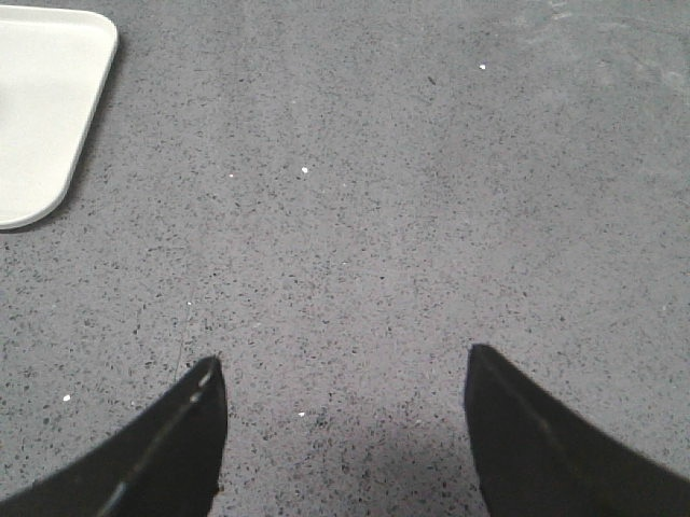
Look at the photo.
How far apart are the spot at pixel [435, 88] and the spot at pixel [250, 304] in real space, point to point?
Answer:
distance from the spot at pixel [435, 88] to the spot at pixel [250, 304] is roughly 25.4 cm
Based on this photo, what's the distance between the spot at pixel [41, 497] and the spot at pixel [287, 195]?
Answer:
distance from the spot at pixel [41, 497] to the spot at pixel [287, 195] is roughly 31.9 cm
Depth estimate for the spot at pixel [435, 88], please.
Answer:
In this image, the depth of the spot at pixel [435, 88] is roughly 45.7 cm.
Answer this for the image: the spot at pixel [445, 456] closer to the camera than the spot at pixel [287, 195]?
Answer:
yep
